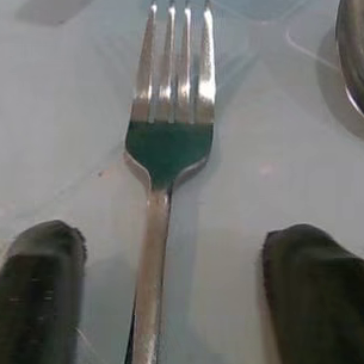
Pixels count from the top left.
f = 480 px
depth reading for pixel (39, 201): 11.9 cm
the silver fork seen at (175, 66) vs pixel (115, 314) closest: pixel (115, 314)
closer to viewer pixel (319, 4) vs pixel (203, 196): pixel (203, 196)
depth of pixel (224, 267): 10.7 cm
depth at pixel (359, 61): 13.7 cm
